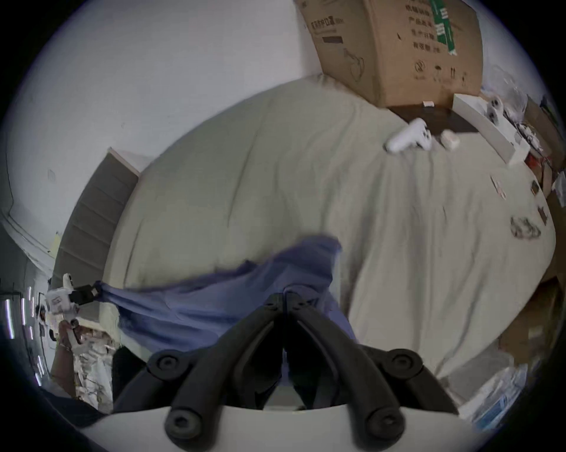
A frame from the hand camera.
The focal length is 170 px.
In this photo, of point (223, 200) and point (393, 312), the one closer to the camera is point (393, 312).
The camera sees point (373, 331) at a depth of 0.16 metres.
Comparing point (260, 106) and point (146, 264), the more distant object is point (260, 106).
